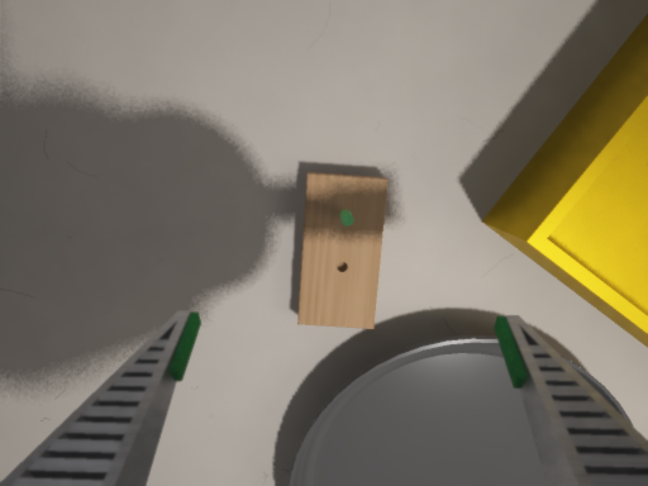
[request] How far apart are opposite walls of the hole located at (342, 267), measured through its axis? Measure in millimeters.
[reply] 5 mm
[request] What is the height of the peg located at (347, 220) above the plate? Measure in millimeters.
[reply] 15 mm
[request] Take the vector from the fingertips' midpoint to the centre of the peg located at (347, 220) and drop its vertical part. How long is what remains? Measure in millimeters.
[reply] 21 mm
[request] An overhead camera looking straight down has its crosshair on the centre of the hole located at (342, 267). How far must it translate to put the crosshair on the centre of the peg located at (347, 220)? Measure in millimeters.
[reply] 23 mm
